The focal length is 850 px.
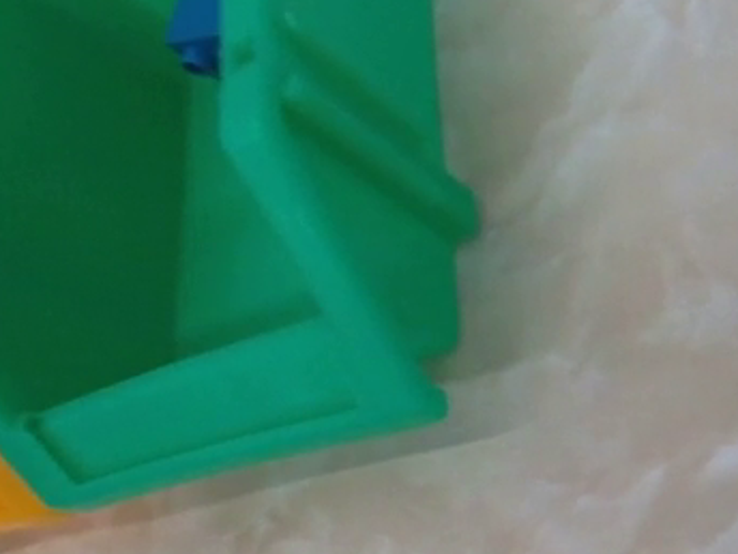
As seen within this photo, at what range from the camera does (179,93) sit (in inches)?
12.00

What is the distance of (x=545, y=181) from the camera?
203mm

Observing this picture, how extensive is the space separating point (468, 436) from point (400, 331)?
0.138 ft

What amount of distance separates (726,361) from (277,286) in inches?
5.15

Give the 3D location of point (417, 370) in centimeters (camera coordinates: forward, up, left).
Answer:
(16.6, -1.8, -1.0)

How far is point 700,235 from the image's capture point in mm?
172

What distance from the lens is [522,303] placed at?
7.70 inches

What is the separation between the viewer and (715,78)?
18.3 cm

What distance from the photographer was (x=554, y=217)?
0.649ft

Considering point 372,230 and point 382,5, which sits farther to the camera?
point 382,5

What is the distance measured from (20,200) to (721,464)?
19.0 cm

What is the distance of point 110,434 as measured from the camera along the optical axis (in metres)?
0.208

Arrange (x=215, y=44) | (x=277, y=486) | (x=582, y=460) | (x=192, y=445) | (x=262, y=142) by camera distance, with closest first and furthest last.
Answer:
1. (x=262, y=142)
2. (x=582, y=460)
3. (x=192, y=445)
4. (x=277, y=486)
5. (x=215, y=44)

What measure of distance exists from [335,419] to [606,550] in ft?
0.202

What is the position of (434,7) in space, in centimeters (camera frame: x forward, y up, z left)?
(25.0, 7.7, -2.0)

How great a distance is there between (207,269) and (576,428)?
13.6 centimetres

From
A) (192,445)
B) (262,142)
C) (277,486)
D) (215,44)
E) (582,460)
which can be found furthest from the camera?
(215,44)

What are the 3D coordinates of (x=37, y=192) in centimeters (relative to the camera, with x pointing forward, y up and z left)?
(24.6, 2.2, 8.9)

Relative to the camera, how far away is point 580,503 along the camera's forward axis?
0.556 ft

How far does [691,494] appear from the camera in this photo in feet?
0.508

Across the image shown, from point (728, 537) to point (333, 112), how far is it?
0.108 m

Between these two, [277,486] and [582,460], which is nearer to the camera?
[582,460]

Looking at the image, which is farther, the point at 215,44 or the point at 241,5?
the point at 215,44
